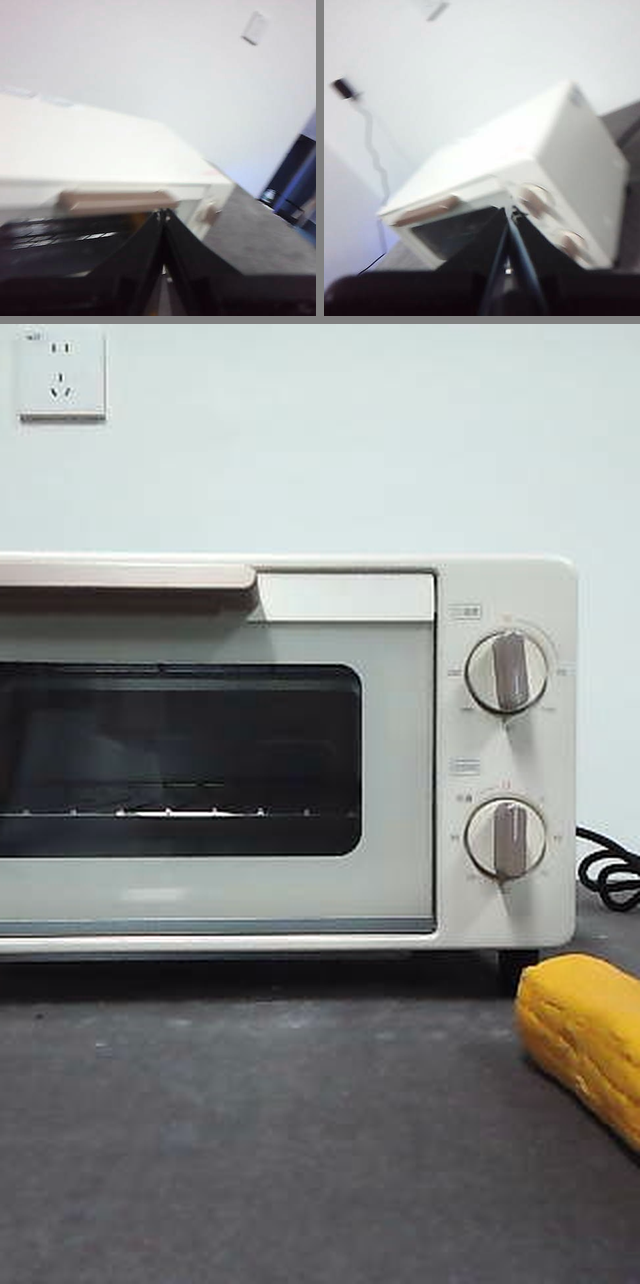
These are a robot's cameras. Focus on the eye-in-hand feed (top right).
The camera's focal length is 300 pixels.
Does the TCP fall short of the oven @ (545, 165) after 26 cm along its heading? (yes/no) No
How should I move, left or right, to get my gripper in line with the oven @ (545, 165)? Right
